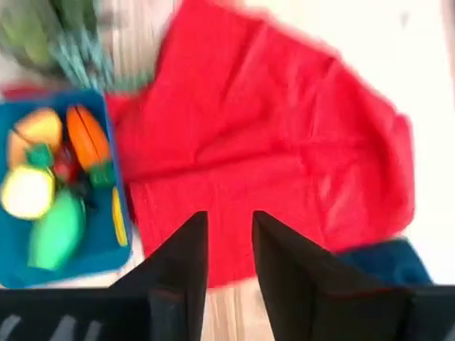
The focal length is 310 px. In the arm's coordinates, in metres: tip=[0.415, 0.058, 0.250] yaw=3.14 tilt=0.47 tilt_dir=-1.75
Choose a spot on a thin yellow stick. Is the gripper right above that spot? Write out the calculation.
Thin yellow stick: at (118, 216)
Going straight down, the gripper lands at: (194, 208)
Gap right in the image ≈ -0.083 m
Gap up in the image ≈ -0.007 m
Image right, in the arm's axes = (cos(yaw), sin(yaw)) = (cos(3.14), sin(3.14)) = (-1.000, 0.002)
Image up, in the arm's axes = (-sin(yaw), cos(yaw)) = (-0.002, -1.000)
Move = gap right × image right + gap up × image up = -0.083 × (-1.000, 0.002) + (-0.007) × (-0.002, -1.000) = (0.083, 0.007) m
New position = tip + move = (0.415, 0.058) + (0.083, 0.007) = (0.498, 0.065) m
Length of the move = √(0.083² + 0.007²) = 0.083 m
Lined up (within 0.02 m)? 0.083 ≥ 0.02, so no
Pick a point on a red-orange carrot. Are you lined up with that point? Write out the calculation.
Red-orange carrot: at (88, 134)
Going straight down, the gripper lands at: (194, 208)
Gap right in the image ≈ -0.118 m
Gap up in the image ≈ 0.081 m
Image right, in the arm's axes = (cos(yaw), sin(yaw)) = (cos(3.14), sin(3.14)) = (-1.000, 0.002)
Image up, in the arm's axes = (-sin(yaw), cos(yaw)) = (-0.002, -1.000)
Move = gap right × image right + gap up × image up = -0.118 × (-1.000, 0.002) + 0.081 × (-0.002, -1.000) = (0.118, -0.081) m
New position = tip + move = (0.415, 0.058) + (0.118, -0.081) = (0.533, -0.023) m
Length of the move = √(0.118² + (-0.081)²) = 0.143 m
Lined up (within 0.02 m)? 0.143 ≥ 0.02, so no
